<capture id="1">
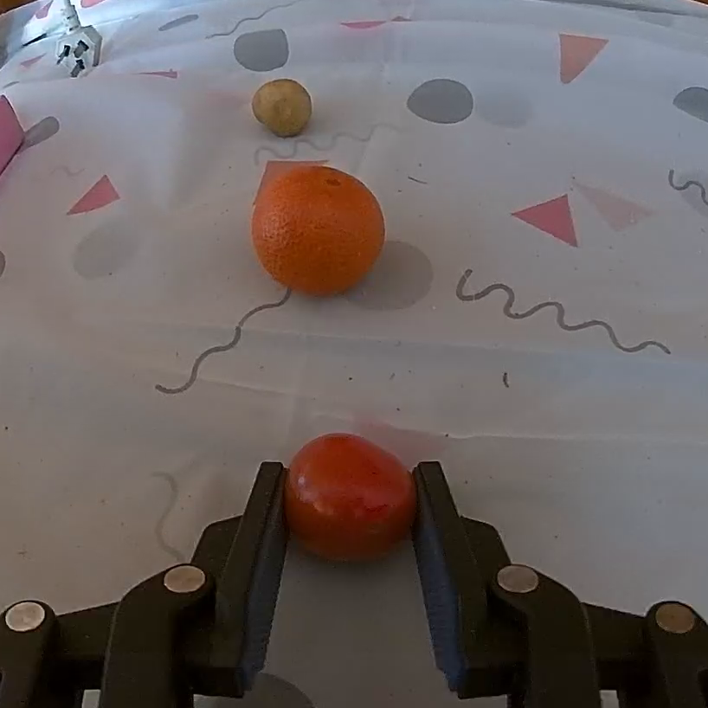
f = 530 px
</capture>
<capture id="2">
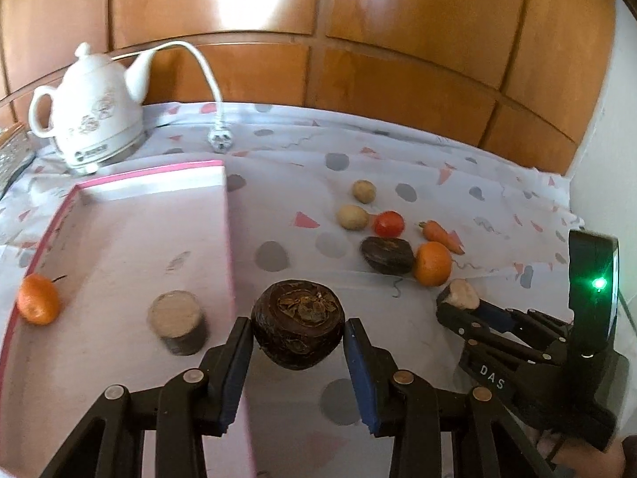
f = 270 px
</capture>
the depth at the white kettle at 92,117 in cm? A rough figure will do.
25
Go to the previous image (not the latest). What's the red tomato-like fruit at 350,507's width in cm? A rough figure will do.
3
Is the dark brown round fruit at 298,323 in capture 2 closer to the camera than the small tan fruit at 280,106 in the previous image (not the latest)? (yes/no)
Yes.
